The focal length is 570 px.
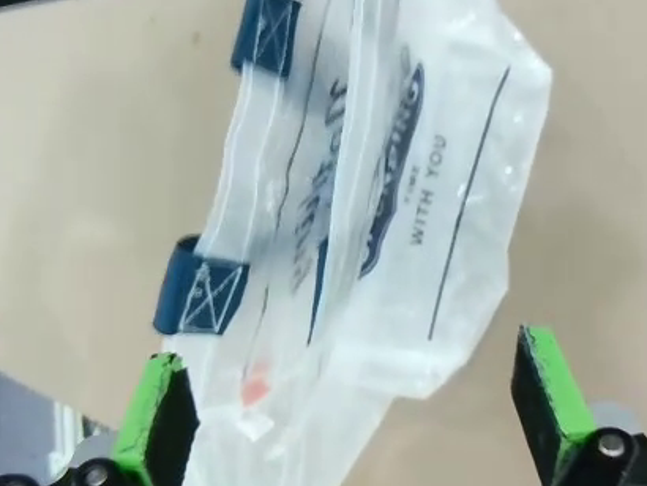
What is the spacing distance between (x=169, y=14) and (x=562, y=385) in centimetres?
52.5

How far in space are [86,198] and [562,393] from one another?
55.3 cm

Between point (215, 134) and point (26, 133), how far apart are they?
0.267m

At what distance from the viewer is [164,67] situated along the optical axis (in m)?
0.523

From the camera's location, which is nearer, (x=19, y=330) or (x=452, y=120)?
(x=452, y=120)

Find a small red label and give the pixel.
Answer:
[258,382]

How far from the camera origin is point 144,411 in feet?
0.368

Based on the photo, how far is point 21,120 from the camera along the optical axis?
0.601 metres

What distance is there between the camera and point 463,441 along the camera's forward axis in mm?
441

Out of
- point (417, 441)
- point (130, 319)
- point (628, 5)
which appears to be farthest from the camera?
point (130, 319)

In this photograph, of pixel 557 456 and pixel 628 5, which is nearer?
pixel 557 456

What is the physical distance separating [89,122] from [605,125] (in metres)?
0.493

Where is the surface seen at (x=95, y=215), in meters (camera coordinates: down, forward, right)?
(-0.027, 0.560, -0.236)

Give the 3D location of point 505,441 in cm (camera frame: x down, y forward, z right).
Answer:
(16.2, 42.9, 14.5)

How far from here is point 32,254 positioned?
1.956ft

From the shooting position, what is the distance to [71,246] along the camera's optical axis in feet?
1.881

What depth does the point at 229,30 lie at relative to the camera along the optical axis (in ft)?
1.629

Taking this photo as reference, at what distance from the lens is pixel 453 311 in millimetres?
438
